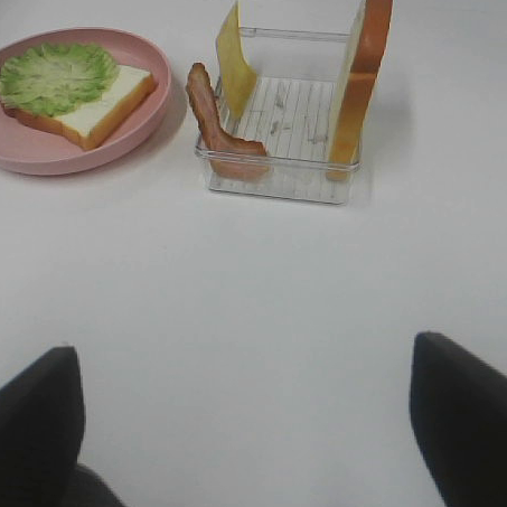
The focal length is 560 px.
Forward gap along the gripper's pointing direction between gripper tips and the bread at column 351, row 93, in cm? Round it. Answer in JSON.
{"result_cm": 32}

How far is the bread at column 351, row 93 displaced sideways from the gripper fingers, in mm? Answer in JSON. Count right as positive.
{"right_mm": 91}

